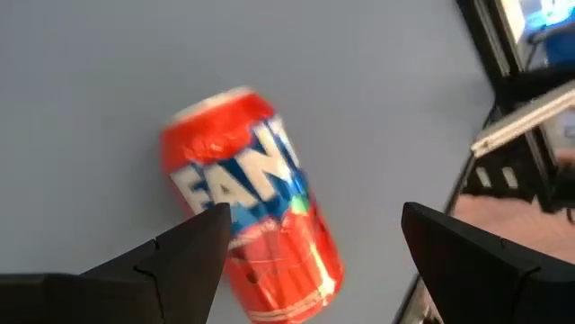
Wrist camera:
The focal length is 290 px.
In the wrist camera image, what side-to-side and up-down translation aligns the tool tip with the red strawberry soda can seen at column 230, row 162, in inches?
left: 1.5 inches, then up: 0.4 inches
I need the approach-axis distance from the fingertips to the red strawberry soda can seen at column 230, row 162. Measure in inches.
1.4 inches
